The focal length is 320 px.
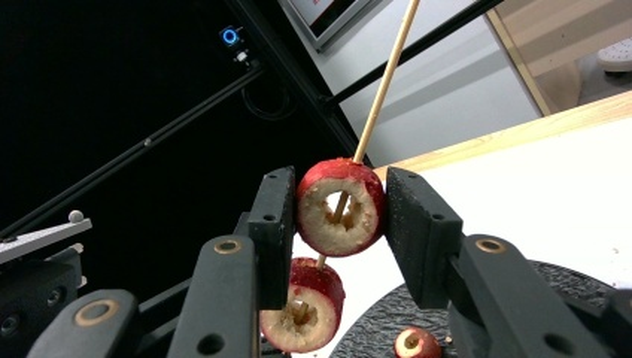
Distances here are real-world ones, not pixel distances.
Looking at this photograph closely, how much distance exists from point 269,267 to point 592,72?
7.690ft

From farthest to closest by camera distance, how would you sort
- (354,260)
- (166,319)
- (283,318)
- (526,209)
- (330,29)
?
(330,29)
(354,260)
(526,209)
(283,318)
(166,319)

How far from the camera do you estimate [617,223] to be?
21.6cm

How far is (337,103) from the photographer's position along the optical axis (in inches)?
61.59

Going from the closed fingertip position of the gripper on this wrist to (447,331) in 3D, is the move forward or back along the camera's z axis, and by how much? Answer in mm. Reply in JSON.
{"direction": "forward", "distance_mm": 106}

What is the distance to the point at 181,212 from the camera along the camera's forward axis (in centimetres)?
128.1

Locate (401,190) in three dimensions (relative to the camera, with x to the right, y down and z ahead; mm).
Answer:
(25, 3, 95)

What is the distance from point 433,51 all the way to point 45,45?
1.523 m

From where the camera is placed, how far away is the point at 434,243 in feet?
0.251

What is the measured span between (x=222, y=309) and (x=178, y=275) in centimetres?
133.8

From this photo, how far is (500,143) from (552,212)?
0.645 feet

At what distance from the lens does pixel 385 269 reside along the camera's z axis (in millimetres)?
345

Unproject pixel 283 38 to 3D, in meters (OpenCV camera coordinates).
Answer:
(-0.145, -0.672, 1.529)

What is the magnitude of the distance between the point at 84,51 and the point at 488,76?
1617 mm

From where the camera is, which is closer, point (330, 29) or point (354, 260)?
point (354, 260)

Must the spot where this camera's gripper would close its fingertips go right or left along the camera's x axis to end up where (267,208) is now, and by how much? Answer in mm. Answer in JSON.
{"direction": "left", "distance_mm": 21}

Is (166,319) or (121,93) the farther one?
(121,93)

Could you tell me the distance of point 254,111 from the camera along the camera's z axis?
1.508 metres

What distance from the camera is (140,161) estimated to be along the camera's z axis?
119.7cm

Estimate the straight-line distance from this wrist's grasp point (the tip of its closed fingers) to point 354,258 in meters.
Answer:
0.310

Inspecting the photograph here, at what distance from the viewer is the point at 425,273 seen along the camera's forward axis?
7.9cm

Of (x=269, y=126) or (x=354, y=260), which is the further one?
(x=269, y=126)

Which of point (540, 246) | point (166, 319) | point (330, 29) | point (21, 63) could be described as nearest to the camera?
point (166, 319)

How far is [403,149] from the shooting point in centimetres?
187.0

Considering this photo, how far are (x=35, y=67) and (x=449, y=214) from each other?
1.437 metres

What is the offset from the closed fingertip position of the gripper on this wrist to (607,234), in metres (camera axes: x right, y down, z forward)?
(0.186, 0.029, 0.101)

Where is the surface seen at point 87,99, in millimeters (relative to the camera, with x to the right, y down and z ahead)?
(-810, -287, 1143)
